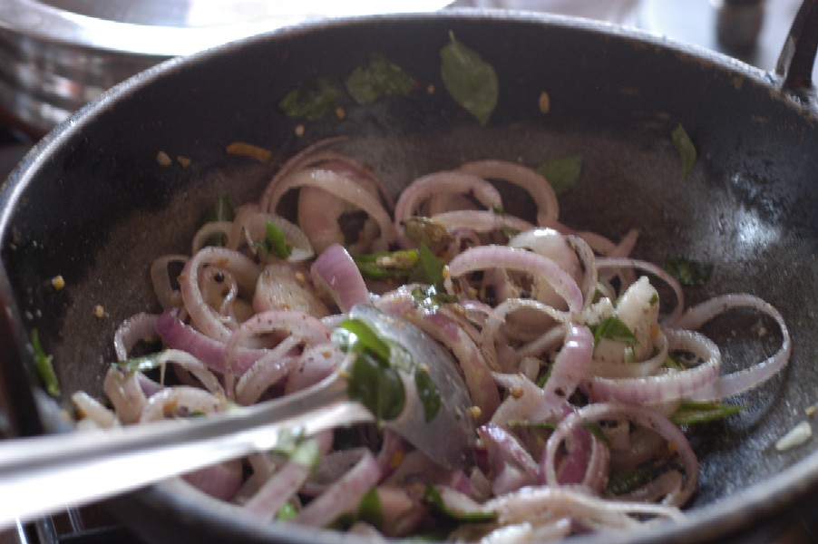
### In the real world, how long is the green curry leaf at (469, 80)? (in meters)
0.03 m, roughly.

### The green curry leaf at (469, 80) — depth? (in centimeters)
That's 41 cm.

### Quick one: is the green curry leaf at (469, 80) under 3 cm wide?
Yes

